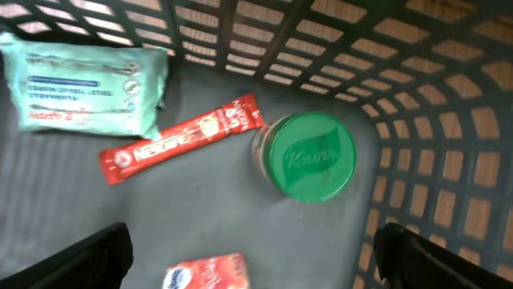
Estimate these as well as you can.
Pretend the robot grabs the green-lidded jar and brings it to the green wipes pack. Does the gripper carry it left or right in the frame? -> left
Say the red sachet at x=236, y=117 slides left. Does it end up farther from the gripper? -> yes
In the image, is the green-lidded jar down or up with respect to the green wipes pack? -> down
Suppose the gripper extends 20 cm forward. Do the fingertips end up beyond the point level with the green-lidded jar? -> yes
